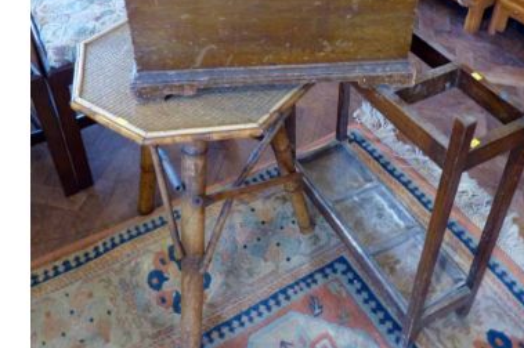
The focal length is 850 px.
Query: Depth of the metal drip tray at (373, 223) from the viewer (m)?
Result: 1.96 m
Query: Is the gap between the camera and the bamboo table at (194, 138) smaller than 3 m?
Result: Yes
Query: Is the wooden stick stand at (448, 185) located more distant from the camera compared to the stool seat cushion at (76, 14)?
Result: No
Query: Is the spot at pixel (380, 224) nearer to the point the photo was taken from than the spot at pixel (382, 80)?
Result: No
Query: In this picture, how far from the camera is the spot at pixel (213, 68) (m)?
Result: 1.49 m
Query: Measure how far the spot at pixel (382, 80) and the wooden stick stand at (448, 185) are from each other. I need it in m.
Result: 0.22 m
